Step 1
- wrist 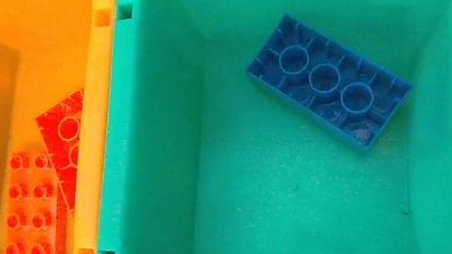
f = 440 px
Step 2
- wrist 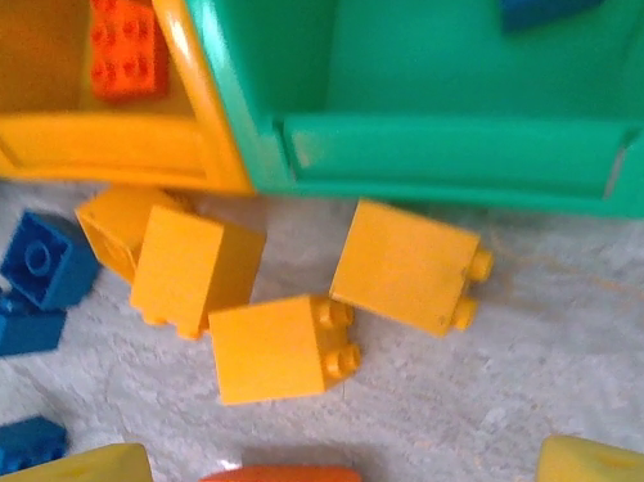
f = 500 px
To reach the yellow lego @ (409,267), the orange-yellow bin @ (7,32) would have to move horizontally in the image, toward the right.
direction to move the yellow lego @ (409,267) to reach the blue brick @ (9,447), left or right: left
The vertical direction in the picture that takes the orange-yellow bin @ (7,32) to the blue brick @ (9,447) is down.
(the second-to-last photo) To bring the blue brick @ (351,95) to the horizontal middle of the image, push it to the left.
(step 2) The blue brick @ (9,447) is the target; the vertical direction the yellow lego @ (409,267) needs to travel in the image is down.
